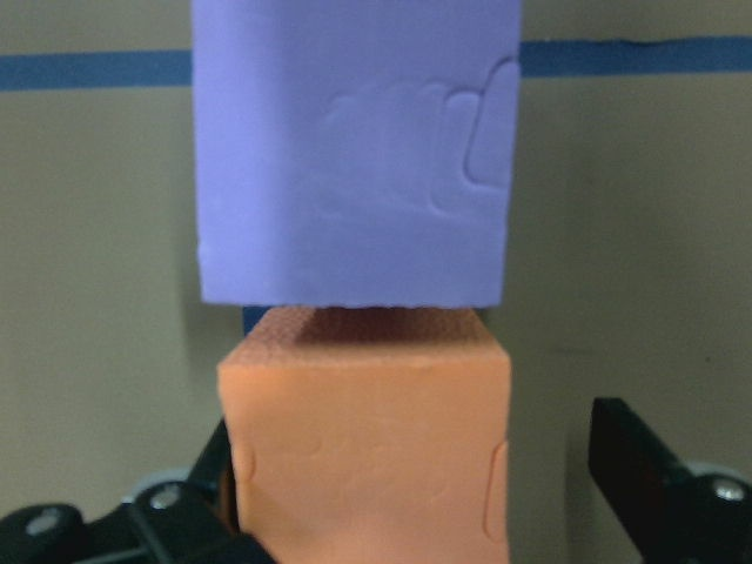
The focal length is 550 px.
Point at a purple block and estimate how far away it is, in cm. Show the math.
Position in the image: (356, 118)
Edges: (196, 153), (511, 153)
Apparent size = 511 - 196 = 315 px
Real size ~ 5.7 cm
Distance = focal length * real size / apparent size = 550 * 5.7 / 315 = 10.0 cm
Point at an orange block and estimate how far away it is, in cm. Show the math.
Position in the image: (367, 414)
Edges: (230, 435), (505, 435)
Apparent size = 505 - 230 = 275 px
Real size ~ 5.6 cm
Distance = focal length * real size / apparent size = 550 * 5.6 / 275 = 11.2 cm
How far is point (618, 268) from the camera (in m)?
0.16
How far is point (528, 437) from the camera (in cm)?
17.3
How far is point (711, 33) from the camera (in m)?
0.15
